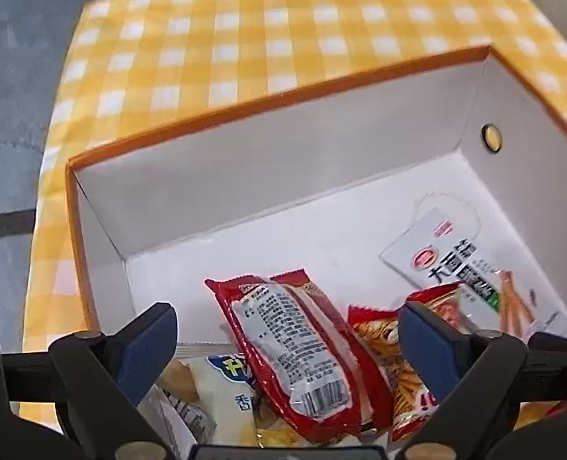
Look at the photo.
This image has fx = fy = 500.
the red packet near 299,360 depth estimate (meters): 0.25
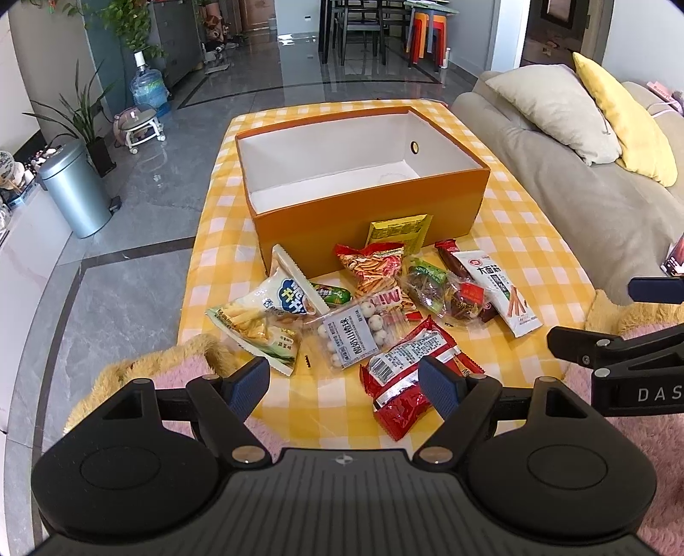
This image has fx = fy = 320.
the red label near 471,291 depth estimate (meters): 0.33
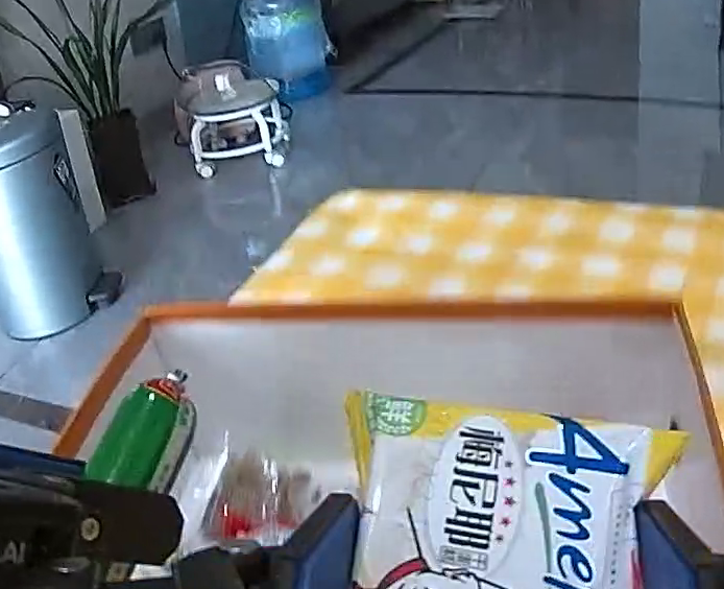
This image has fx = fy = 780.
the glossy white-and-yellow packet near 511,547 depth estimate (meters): 0.13
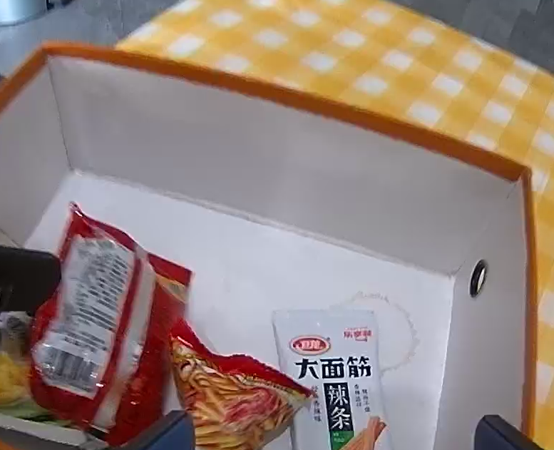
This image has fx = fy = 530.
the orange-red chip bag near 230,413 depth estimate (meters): 0.24
